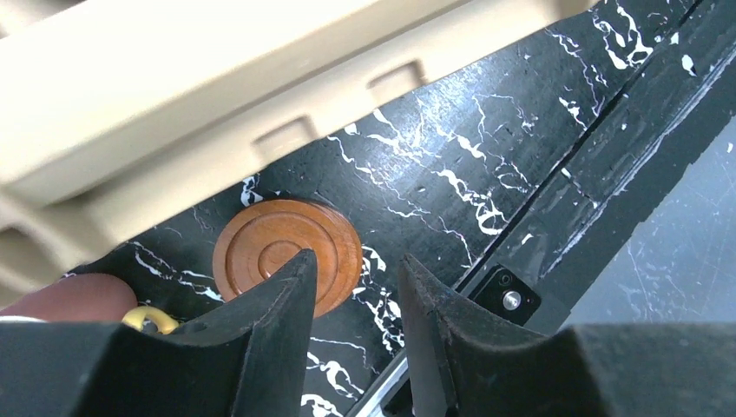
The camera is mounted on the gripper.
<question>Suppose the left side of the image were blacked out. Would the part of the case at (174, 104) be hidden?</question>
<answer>yes</answer>
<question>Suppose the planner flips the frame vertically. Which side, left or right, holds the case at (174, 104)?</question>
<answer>left</answer>
